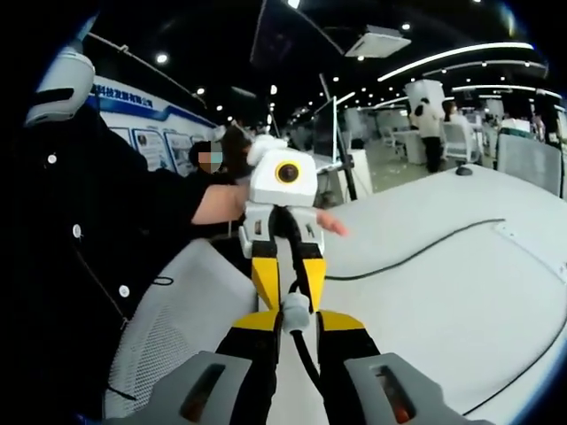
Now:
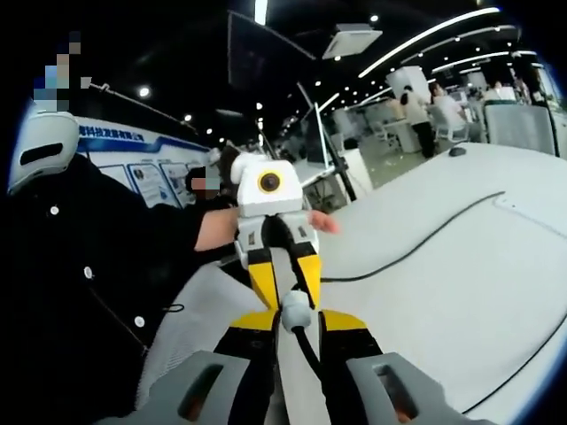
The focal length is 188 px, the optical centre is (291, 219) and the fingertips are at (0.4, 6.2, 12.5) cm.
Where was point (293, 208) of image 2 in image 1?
[304, 203]
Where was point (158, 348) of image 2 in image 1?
[139, 321]
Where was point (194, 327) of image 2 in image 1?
[180, 304]
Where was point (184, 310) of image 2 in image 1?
[172, 285]
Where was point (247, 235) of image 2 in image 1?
[254, 222]
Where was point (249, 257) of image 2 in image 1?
[253, 247]
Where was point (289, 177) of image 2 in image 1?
[308, 171]
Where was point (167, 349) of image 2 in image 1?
[149, 323]
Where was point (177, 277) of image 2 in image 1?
[169, 249]
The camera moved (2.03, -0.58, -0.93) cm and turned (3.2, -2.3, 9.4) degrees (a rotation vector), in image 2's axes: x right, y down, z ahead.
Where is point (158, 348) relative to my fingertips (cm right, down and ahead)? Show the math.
Same point in image 1: (139, 321)
Lens distortion: too large to triangulate
Depth by eye ≈ 16.7 cm
Right of the camera ≈ -18.9 cm
Down from the camera ≈ 18.3 cm
From the fingertips = (right, down, depth) − fingertips = (-18.9, 18.3, 16.7) − (0.4, 6.2, 12.5) = (-19.3, 12.1, 4.2) cm
Would closing now pinch that exact spot? no
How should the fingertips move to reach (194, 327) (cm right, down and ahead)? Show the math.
Same point in image 1: (180, 304)
Lens distortion: too large to triangulate
Depth by eye ≈ 23.9 cm
Right of the camera ≈ -15.8 cm
Down from the camera ≈ 17.5 cm
From the fingertips = (right, down, depth) − fingertips = (-15.8, 17.5, 23.9) − (0.4, 6.2, 12.5) = (-16.2, 11.3, 11.4) cm
Would closing now pinch that exact spot? no
